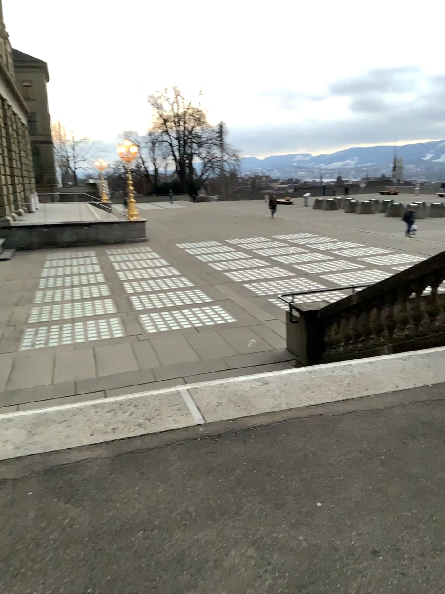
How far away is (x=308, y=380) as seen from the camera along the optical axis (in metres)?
3.73

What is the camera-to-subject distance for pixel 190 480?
2.54 meters

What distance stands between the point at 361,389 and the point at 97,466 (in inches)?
74.5

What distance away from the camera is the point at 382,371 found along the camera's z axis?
12.6 feet

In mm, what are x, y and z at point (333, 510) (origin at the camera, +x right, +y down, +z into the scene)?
(522, 1022, 2287)

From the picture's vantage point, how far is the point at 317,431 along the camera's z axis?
9.74 feet

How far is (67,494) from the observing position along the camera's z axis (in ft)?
8.06

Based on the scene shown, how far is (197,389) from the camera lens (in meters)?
3.67

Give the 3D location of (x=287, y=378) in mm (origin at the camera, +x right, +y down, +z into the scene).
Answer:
(506, 673, 3779)

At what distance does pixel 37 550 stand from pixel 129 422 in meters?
1.13

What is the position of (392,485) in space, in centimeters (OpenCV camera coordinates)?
(85, 97, 245)

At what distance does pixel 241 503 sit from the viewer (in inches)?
92.3

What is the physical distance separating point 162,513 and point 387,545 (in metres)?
1.00

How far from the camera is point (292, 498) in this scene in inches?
93.3

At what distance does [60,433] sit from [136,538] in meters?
1.12

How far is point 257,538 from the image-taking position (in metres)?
2.12
